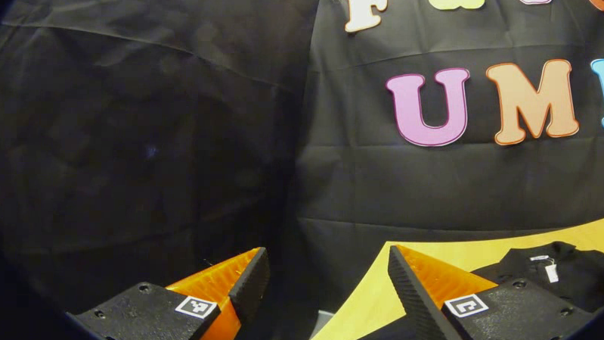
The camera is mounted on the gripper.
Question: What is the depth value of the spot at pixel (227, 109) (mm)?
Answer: It's about 541 millimeters away.

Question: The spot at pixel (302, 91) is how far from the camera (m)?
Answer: 0.939 meters, roughly.

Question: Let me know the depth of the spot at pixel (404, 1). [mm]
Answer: 682 millimeters from the camera.

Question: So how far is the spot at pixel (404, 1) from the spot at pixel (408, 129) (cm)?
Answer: Around 62.9 centimeters, point to point.

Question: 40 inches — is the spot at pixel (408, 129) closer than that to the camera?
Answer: Yes

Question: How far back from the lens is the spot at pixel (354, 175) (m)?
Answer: The spot at pixel (354, 175) sits about 0.919 meters away.

